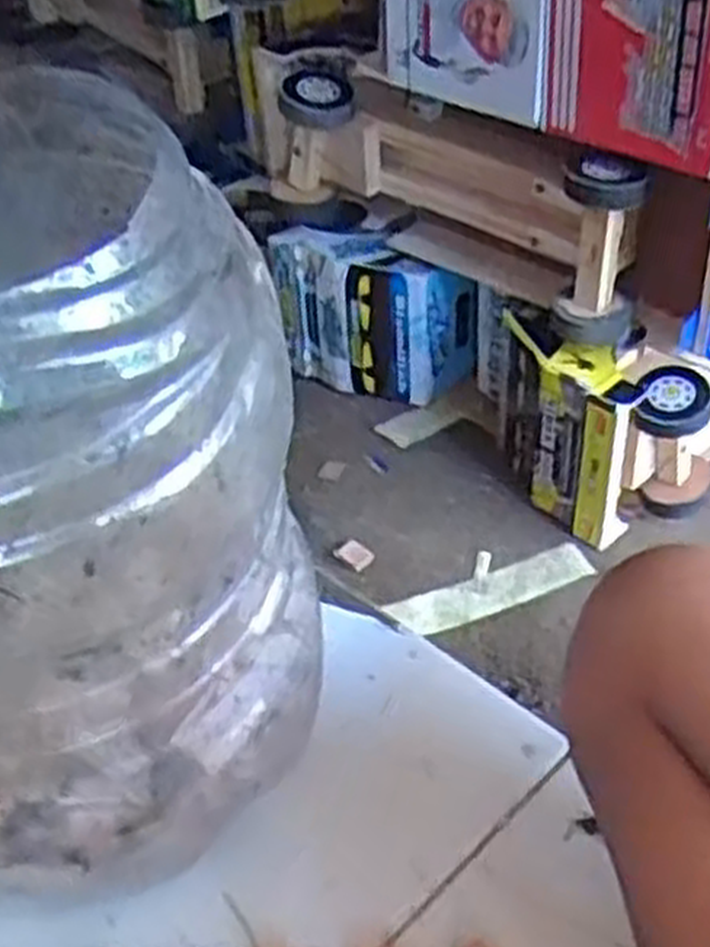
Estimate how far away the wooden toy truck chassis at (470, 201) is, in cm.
93.1
